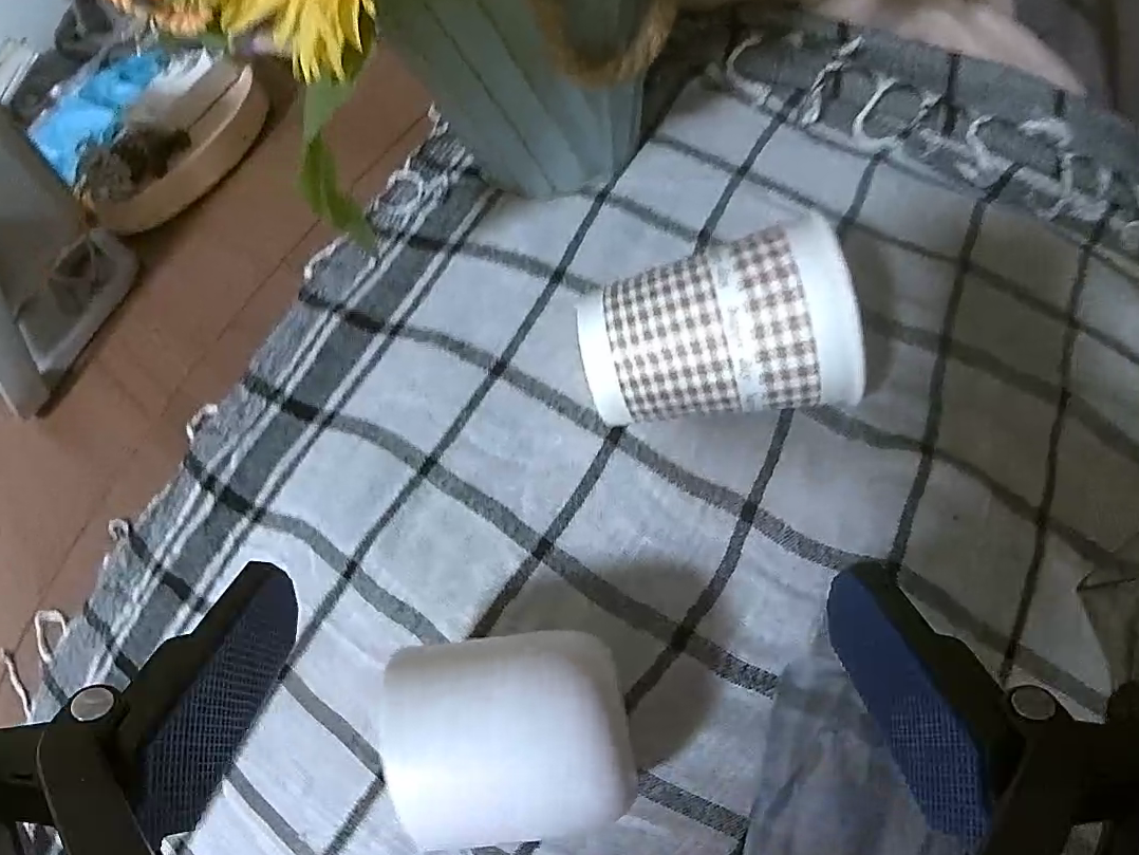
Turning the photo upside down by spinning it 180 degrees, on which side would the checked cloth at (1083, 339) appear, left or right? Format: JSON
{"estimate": "left"}
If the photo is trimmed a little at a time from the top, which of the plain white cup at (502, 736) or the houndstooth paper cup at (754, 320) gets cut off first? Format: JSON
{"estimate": "the houndstooth paper cup"}
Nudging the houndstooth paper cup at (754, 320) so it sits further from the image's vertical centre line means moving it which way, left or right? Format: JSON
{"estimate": "right"}
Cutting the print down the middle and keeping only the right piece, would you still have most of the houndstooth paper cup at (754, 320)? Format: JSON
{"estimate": "yes"}
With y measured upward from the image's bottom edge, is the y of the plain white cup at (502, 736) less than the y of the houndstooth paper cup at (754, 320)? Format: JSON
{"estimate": "yes"}
